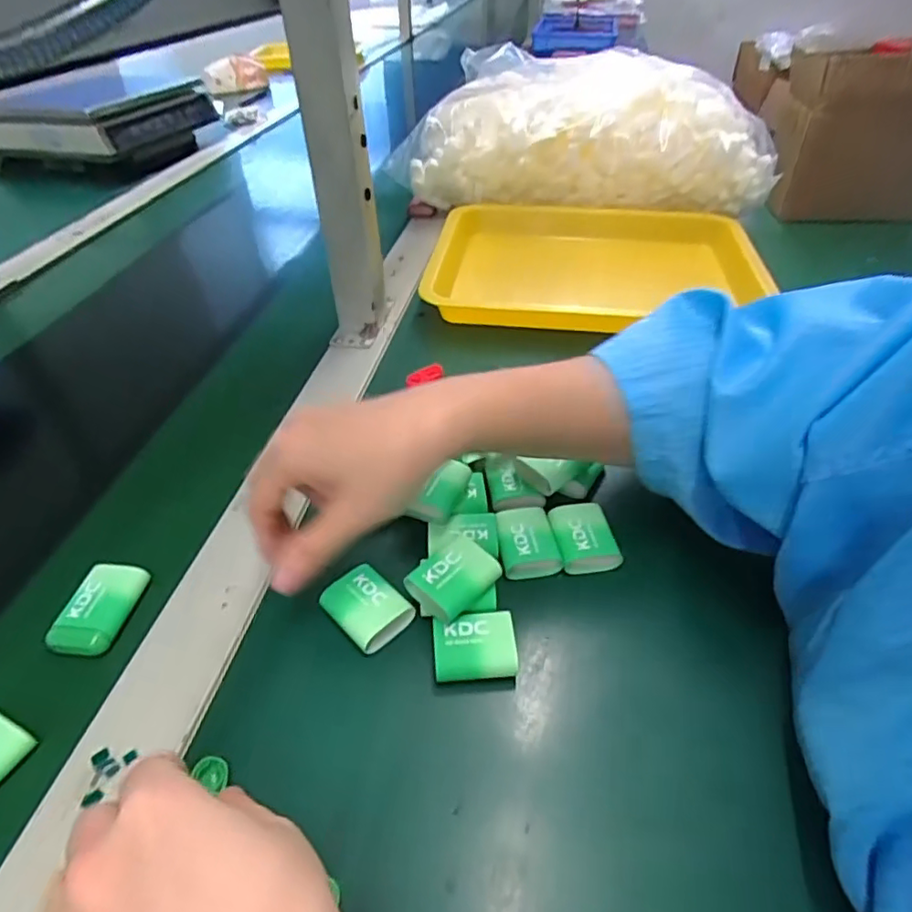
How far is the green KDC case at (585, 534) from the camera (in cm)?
36.3
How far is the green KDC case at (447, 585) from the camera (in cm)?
32.1
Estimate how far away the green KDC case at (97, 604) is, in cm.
33.3
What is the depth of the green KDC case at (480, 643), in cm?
30.8
